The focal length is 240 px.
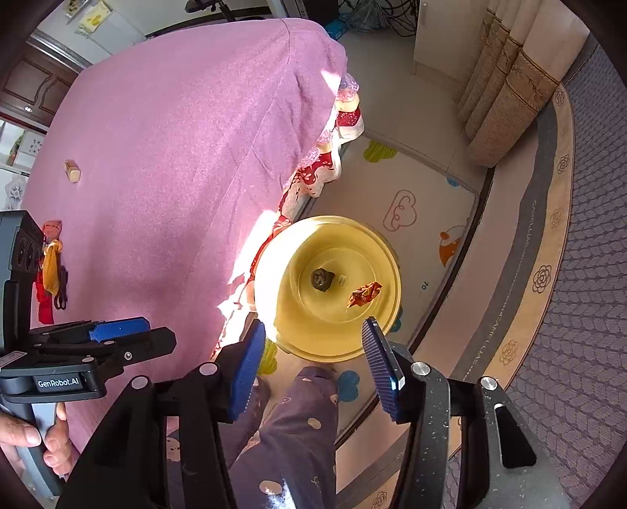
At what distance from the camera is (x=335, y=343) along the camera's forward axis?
0.531 m

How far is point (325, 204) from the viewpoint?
28.86 inches

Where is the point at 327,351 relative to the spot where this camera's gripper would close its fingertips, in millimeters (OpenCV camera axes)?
(30, 147, 344)

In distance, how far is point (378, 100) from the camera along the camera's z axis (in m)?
0.719

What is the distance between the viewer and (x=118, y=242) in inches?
9.96

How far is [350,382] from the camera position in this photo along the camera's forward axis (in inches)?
26.92

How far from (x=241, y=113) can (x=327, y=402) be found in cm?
57.8

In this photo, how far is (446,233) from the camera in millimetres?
652

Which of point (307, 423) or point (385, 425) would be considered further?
point (385, 425)

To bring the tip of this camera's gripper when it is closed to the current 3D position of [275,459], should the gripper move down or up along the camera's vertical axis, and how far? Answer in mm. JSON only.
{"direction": "down", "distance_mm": 247}

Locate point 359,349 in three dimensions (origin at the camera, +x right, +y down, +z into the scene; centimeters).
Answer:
(9.2, 16.7, 43.6)

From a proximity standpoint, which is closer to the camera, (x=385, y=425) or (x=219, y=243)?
(x=219, y=243)

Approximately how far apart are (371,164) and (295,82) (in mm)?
483

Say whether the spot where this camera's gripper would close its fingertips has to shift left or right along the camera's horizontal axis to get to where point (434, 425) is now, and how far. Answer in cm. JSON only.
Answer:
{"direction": "right", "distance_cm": 3.3}

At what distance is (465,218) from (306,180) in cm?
51.2

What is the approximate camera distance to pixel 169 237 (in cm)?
26.0

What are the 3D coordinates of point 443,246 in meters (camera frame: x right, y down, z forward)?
(0.398, -0.051, 0.652)

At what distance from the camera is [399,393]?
0.070 m

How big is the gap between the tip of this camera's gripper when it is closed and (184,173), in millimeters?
243

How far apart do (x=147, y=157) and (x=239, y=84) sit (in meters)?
0.156

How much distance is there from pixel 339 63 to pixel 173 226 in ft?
1.181

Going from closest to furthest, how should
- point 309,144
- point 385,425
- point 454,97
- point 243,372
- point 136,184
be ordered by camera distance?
point 243,372 → point 136,184 → point 309,144 → point 385,425 → point 454,97

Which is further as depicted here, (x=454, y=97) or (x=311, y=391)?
(x=454, y=97)

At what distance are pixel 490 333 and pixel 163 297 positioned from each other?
0.466m

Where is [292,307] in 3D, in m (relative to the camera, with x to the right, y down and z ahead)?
(-0.052, 0.118, 0.633)

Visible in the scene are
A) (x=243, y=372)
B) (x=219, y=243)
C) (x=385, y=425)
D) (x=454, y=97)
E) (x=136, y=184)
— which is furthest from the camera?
(x=454, y=97)

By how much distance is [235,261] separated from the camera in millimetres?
393
